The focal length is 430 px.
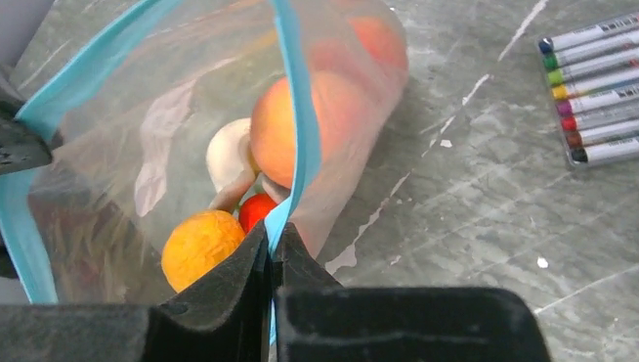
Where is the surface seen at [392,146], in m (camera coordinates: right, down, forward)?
(0.061, -0.029, 0.363)

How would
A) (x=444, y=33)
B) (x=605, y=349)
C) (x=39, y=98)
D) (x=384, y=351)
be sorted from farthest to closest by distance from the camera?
(x=444, y=33), (x=605, y=349), (x=39, y=98), (x=384, y=351)

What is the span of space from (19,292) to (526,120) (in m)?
0.568

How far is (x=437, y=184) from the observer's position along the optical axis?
1.142ft

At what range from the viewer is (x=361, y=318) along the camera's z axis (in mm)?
33

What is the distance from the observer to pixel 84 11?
507mm

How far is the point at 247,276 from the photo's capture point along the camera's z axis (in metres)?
0.090

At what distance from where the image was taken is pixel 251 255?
0.103 meters

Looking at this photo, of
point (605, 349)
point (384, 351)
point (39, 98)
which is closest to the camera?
point (384, 351)

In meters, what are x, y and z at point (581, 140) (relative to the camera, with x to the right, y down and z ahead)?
(0.184, -0.029, 0.308)

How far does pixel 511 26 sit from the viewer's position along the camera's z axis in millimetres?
343

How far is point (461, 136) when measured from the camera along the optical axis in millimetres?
346

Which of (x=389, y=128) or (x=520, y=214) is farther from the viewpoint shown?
(x=389, y=128)

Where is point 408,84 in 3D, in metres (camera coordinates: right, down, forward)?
(0.075, -0.082, 0.364)

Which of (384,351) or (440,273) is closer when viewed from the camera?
(384,351)

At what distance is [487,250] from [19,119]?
0.309 m

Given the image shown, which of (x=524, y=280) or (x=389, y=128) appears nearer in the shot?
(x=524, y=280)

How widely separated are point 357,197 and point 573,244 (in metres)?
0.161

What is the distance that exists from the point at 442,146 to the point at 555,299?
138 millimetres

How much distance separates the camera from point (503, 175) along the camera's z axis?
0.333 m

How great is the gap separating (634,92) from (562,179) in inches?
2.87

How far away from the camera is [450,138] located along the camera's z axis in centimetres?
34.8

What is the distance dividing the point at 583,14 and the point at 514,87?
7.1 centimetres
